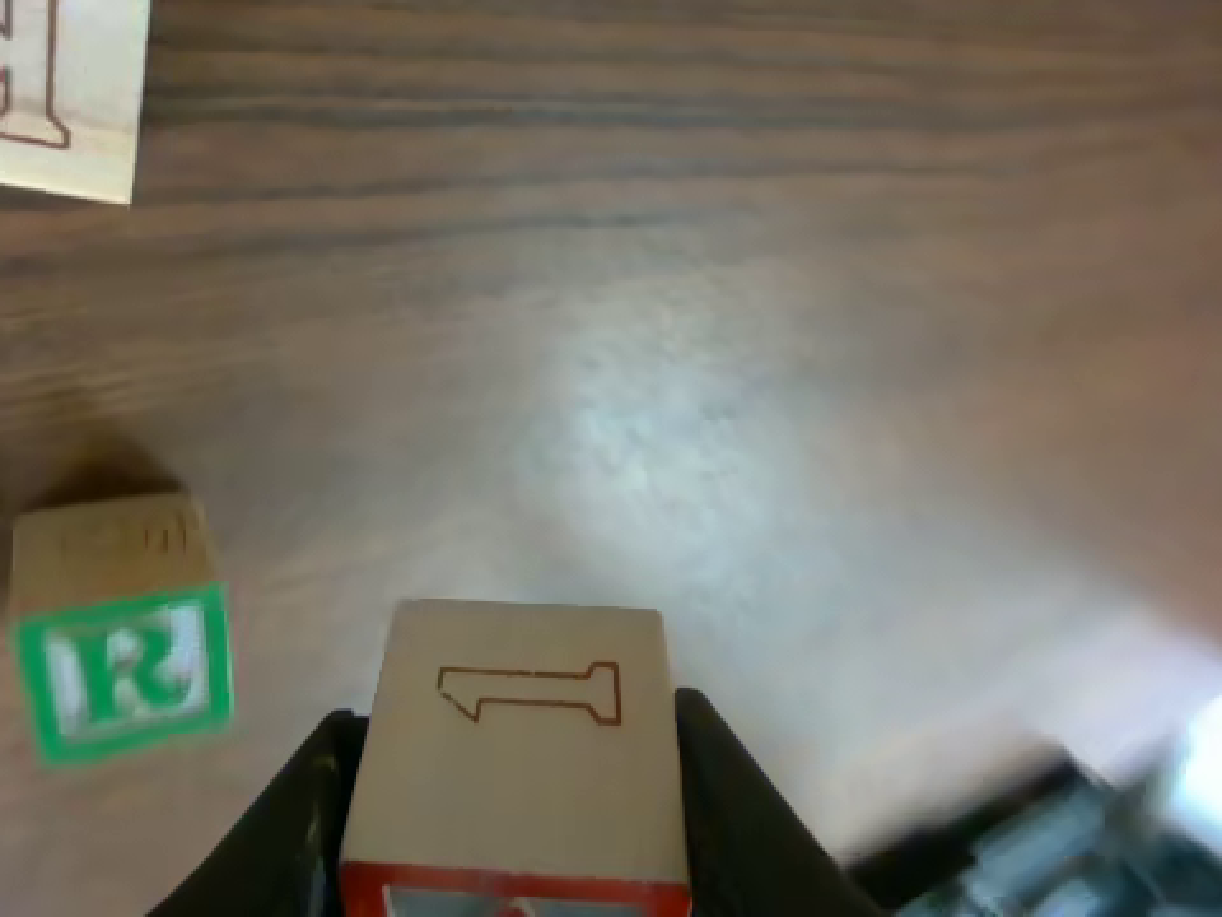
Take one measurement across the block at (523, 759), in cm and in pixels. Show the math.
Physical span ≈ 3.1 cm
Opposite edges: (362, 759), (678, 759)
Span in the image = 678 - 362 = 316 px
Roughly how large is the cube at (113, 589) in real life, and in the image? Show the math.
Physical span ≈ 4.2 cm
Opposite edges: (99, 501), (140, 748)
Span in the image = √((140 - 99)² + (748 - 501)²) = 250 px
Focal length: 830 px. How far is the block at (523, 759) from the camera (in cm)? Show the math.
Distance from the camera = focal length · physical span / span in the image = 830 · 3.1 / 316 = 8.1 cm
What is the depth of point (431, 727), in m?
0.084
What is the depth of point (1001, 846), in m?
0.408
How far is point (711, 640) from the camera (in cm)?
24.9
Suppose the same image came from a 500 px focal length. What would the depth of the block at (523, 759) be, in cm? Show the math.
Distance from the camera = focal length · physical span / span in the image = 500 · 3.1 / 316 = 4.9 cm
